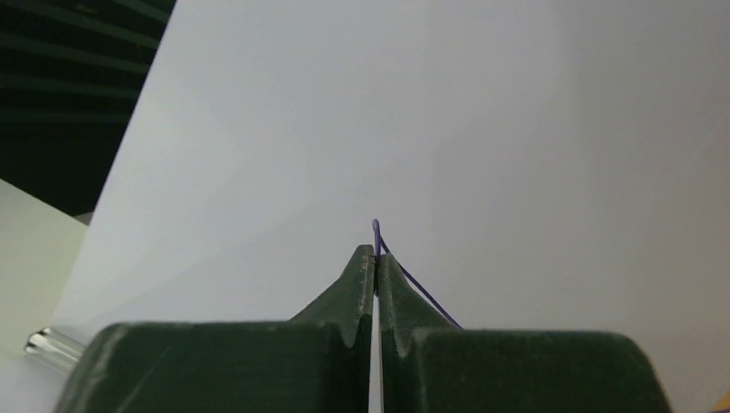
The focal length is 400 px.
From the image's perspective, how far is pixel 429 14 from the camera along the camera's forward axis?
49.6cm

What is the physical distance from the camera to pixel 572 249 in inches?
20.82

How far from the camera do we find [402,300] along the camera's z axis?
0.093 metres

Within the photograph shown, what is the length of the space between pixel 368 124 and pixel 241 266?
0.924 feet

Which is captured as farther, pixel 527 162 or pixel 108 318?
pixel 108 318

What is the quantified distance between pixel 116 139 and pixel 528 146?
94.79 inches

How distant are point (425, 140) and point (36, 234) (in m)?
1.269

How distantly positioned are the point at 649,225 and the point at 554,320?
181 mm

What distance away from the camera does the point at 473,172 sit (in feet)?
1.727

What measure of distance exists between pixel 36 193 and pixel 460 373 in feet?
8.176

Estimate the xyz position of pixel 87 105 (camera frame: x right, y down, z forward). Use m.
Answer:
(-1.338, -0.486, 1.939)

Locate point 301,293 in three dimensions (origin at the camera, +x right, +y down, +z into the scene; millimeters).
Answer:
(-94, 130, 593)

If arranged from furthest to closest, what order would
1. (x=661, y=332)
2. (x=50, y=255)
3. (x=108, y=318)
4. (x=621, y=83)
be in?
(x=50, y=255), (x=108, y=318), (x=661, y=332), (x=621, y=83)

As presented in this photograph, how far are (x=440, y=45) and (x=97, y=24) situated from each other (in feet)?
6.110

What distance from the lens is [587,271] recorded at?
0.532m

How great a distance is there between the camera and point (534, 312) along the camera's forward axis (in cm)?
55.4

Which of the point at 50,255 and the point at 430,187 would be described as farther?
the point at 50,255

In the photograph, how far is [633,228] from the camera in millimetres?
512

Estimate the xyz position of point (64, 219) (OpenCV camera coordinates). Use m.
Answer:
(-0.986, 0.042, 1.321)

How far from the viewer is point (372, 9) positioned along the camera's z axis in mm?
504

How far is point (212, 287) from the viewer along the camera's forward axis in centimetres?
61.0

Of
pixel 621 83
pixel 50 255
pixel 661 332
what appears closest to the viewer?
pixel 621 83
